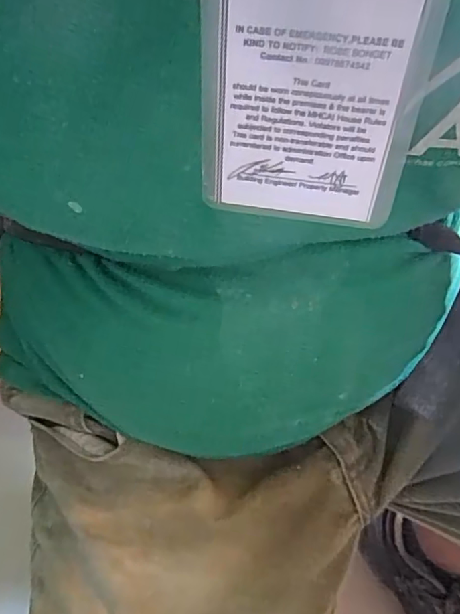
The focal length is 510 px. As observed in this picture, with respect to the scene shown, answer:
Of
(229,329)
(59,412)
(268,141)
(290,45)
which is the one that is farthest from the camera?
(59,412)

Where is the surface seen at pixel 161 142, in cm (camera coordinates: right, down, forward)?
(-2.4, -5.8, 17.8)

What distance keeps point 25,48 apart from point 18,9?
1.1 centimetres

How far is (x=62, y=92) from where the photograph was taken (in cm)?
15.9

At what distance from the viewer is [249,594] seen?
0.989 feet

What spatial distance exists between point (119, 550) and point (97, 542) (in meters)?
0.015

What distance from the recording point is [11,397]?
367 mm

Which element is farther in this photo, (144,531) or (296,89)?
(144,531)

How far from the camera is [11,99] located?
6.31 inches

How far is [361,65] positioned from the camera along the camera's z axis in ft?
0.504

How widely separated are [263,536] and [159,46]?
0.889 ft

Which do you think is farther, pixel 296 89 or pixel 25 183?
pixel 25 183

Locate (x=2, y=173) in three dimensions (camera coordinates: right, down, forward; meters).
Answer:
(-0.082, -0.048, 0.182)

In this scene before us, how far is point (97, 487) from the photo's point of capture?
13.40 inches

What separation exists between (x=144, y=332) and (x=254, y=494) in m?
0.139

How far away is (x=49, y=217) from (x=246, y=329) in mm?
107

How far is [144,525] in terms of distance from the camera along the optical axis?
321 mm

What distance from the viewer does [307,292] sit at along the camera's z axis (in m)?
0.251

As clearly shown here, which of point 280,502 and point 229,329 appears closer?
point 229,329

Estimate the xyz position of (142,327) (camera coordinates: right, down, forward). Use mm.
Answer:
(-44, 10, 258)

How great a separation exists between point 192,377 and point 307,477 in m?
0.120

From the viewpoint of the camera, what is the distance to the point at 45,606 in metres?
0.326

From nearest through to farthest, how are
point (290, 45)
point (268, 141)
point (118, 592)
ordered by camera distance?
point (290, 45)
point (268, 141)
point (118, 592)
